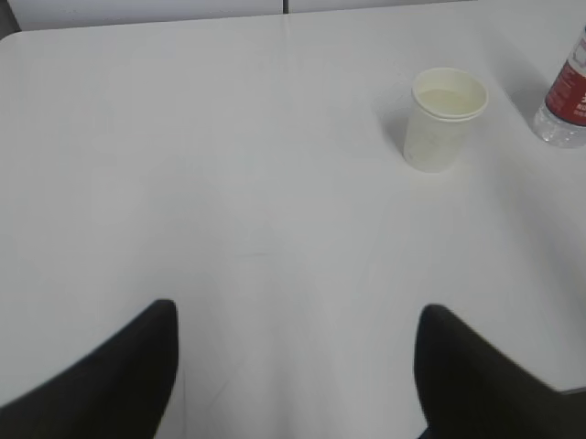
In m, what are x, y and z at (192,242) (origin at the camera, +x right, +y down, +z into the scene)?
(-0.092, 0.032, 0.400)

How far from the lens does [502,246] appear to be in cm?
39.7

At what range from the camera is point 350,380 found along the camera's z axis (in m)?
0.326

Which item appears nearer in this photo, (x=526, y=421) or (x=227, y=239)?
(x=526, y=421)

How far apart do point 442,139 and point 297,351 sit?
22.2 cm

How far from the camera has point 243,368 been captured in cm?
33.1

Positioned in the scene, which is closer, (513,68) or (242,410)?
(242,410)

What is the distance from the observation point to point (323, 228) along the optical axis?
0.411m

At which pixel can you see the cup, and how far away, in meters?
(443,119), 0.386 meters

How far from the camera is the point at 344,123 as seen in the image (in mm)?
500

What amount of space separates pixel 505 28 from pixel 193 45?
1.390ft

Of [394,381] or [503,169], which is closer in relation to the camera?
[394,381]

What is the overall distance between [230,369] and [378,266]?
0.483 ft

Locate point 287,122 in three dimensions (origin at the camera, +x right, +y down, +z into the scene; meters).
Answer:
(-0.010, -0.095, 0.501)

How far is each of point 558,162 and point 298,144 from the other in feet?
0.866

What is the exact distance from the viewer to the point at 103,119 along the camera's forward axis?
49.9 centimetres

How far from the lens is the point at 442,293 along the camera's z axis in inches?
14.51

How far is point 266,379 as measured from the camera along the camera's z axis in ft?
1.071
